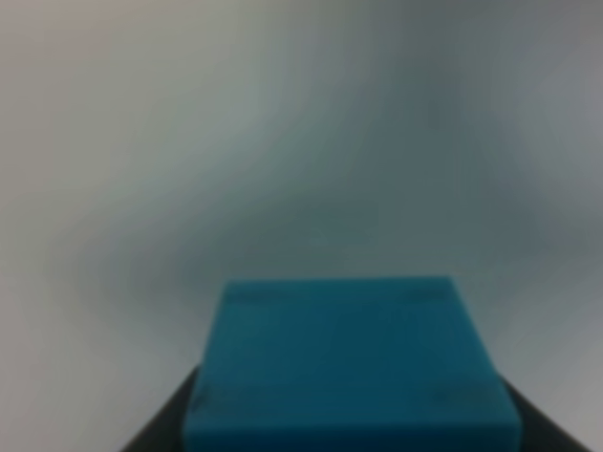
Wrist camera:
What is the depth value of the point at (15, 58)?
A) 2.8cm B) 16.4cm C) 5.1cm D) 9.1cm

B)

Looking at this photo, is the point at (561, 322) or the point at (231, 154) farther from where the picture was taken?
A) the point at (561, 322) B) the point at (231, 154)

A)

Where along the depth axis is the point at (495, 116), counting from the camera?
A) 8.7cm B) 18.6cm C) 4.0cm D) 1.9cm

B)

camera to the point at (339, 11) distance pls
A) 8.1cm B) 16.8cm C) 34.9cm D) 72.4cm

B)

